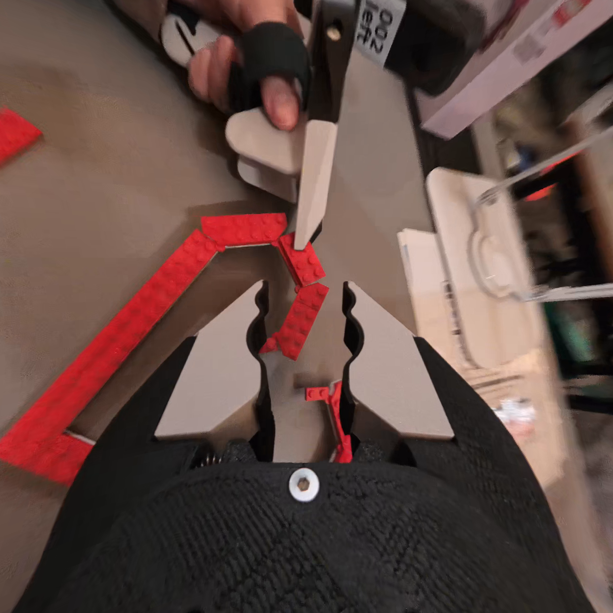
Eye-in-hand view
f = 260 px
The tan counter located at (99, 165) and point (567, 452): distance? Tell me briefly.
I'd say 548 millimeters.
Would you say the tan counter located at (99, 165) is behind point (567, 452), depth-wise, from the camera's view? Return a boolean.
False
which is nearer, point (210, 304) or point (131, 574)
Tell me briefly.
Point (131, 574) is closest.
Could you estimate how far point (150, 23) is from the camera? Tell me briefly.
The depth is 154 millimeters.
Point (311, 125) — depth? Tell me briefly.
That's 127 millimeters.
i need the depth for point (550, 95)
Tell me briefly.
Looks like 3066 millimeters.
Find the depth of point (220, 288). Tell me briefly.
I'd say 163 millimeters.
